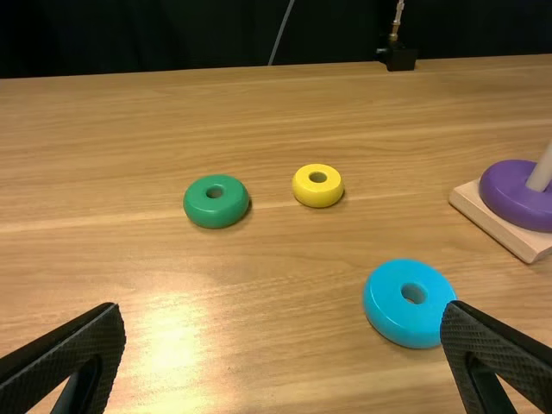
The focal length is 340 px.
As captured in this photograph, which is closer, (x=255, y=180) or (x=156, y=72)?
(x=255, y=180)

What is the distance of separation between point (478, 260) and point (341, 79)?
36.6 cm

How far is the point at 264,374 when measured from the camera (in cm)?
20.2

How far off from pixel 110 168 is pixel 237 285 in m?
0.209

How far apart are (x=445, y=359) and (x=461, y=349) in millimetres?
163

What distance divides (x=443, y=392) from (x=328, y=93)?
408mm

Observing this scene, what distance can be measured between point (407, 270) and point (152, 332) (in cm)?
17.9

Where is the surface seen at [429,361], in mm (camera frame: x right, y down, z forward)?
(93, 97, 207)

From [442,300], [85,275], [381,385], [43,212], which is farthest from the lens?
[43,212]

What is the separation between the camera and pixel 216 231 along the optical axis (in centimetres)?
29.0

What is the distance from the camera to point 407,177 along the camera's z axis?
0.346m

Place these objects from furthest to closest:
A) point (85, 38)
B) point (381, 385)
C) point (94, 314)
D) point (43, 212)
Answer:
point (85, 38), point (43, 212), point (381, 385), point (94, 314)

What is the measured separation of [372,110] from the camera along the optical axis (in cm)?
45.6

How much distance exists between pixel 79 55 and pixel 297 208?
0.495 m

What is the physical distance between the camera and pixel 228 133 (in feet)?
1.351

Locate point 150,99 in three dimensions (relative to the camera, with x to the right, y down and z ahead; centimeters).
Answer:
(-18.4, -15.2, 48.1)

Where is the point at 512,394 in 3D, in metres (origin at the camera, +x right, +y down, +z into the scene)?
(0.041, 0.033, 0.059)

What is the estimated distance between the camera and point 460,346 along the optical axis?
7.3cm

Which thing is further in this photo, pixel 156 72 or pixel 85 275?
pixel 156 72

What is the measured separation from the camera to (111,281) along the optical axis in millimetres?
252

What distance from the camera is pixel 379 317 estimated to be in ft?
0.697

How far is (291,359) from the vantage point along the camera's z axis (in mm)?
209

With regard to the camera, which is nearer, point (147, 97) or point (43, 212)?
point (43, 212)
